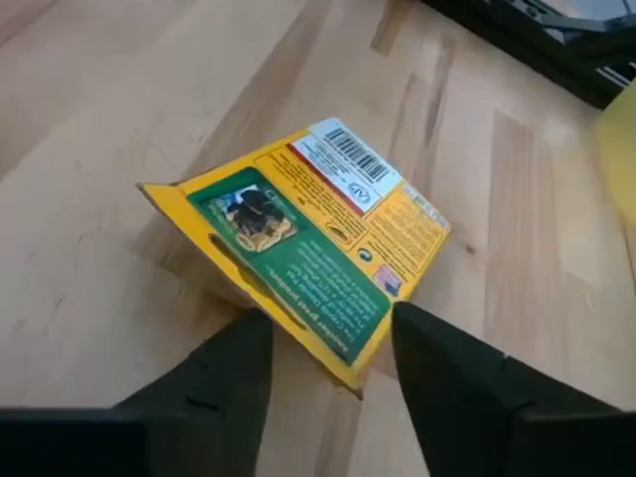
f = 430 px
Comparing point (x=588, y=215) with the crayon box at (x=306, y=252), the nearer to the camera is the crayon box at (x=306, y=252).
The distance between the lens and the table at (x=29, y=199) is 12.5 centimeters.
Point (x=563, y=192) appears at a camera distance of 25.3 centimeters.
